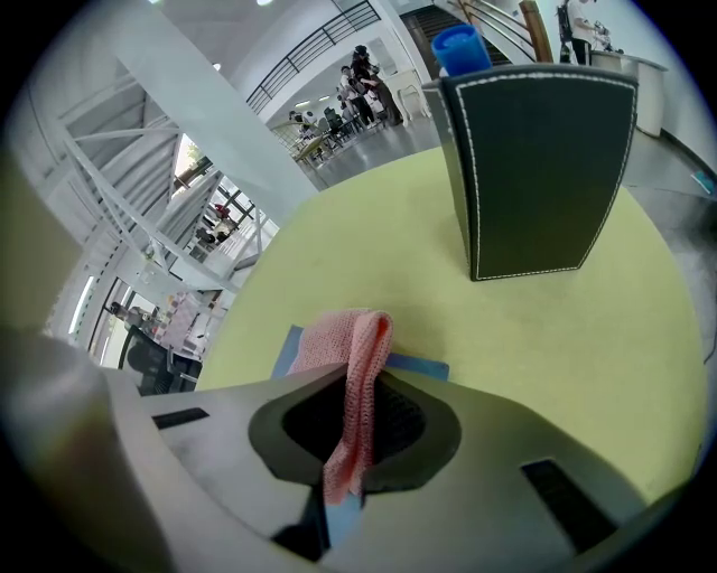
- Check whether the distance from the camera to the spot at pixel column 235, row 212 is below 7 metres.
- Yep
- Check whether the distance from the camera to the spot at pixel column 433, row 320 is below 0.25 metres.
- Yep
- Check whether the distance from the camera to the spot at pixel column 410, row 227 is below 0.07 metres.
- Nope
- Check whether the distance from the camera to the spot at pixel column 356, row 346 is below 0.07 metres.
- Nope
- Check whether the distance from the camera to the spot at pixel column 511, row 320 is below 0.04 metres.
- Nope
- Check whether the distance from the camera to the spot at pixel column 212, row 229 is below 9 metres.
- Yep
